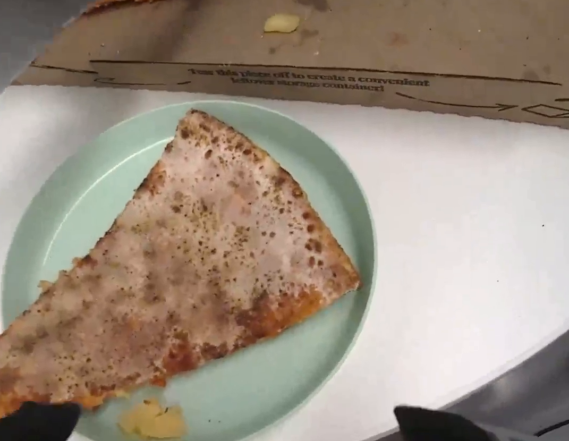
The distance between the camera and the spot at pixel 304,168 comes out to 27.1 cm.
In this image, the depth of the spot at pixel 438,129 is roughly 28.3 cm.
In camera coordinates, the mint-green plate at 296,381 has a depth of 21.7 cm.
The picture puts the pizza slice at 171,285 at a depth of 23.6 cm.
The vector from the mint-green plate at 296,381 to the pizza slice at 171,285 has a length of 7.3 cm.
Of the spot at pixel 40,281 and the spot at pixel 47,382, the one sitting further away is the spot at pixel 40,281.
The distance of the spot at pixel 304,168 from the spot at pixel 47,382 is about 16.2 cm.
